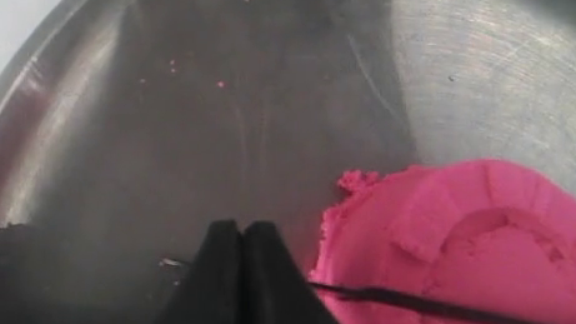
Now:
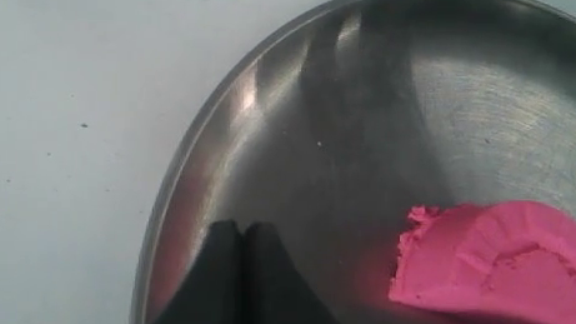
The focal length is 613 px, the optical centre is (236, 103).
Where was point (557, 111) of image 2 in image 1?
[544, 40]
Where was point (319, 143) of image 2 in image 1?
[220, 82]
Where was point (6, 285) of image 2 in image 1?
out of view
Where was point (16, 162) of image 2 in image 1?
out of view
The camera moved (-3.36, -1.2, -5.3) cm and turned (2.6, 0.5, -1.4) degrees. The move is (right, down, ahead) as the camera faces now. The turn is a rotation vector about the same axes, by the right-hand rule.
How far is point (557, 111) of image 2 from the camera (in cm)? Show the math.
In image 1: (544, 40)
Lens distortion: small
Without the rotation = (544, 40) rotated by (-2.6, -0.5, 1.4) degrees = (537, 76)
Parallax in y = 76 − 111 = -35 px
Pixels from centre = 76 − 103 = -27 px
Depth = (focal length × move down − pixels from centre × move ahead) ÷ parallax = (613 × (-1.2) − (-27) × (-5.3)) ÷ (-35) = (-735.6 − 143.1) ÷ (-35) = -878.7 ÷ (-35) = 25.1 cm
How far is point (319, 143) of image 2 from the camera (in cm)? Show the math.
In image 1: (220, 82)
Lens distortion: small
Without the rotation = (220, 82) rotated by (-2.6, -0.5, 1.4) degrees = (215, 109)
Parallax in x = 215 − 319 = -104 px
Pixels from centre = 215 − 236 = -21 px
Depth = (focal length × move right − pixels from centre × move ahead) ÷ parallax = (613 × (-3.36) − (-21) × (-5.3)) ÷ (-104) = (-2059.68 − 111.3) ÷ (-104) = -2170.98 ÷ (-104) = 20.9 cm
